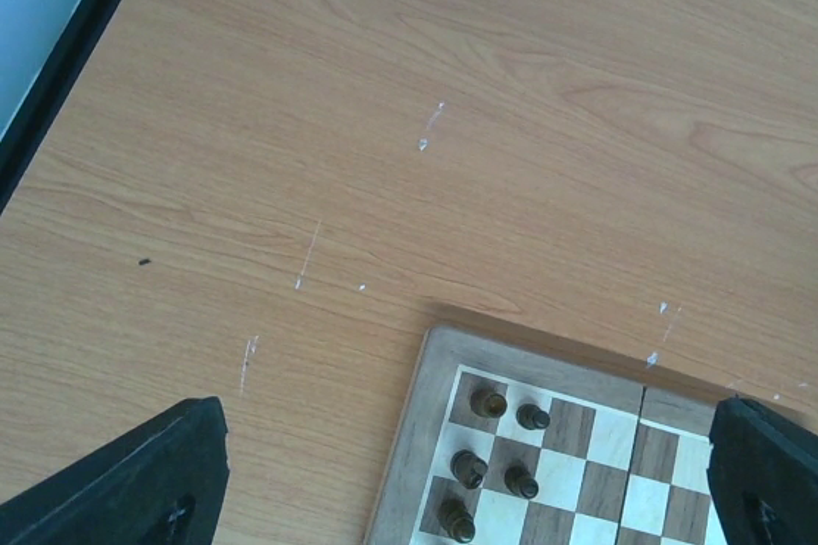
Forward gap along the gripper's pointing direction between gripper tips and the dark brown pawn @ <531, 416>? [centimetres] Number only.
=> 18.6
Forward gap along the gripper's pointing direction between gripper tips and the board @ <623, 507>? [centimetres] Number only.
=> 17.3
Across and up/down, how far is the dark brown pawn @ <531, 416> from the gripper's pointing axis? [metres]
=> right 0.037; down 0.169
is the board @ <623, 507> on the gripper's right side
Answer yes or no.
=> yes
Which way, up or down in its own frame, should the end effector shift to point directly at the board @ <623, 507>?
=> down
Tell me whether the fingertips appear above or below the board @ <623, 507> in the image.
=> above
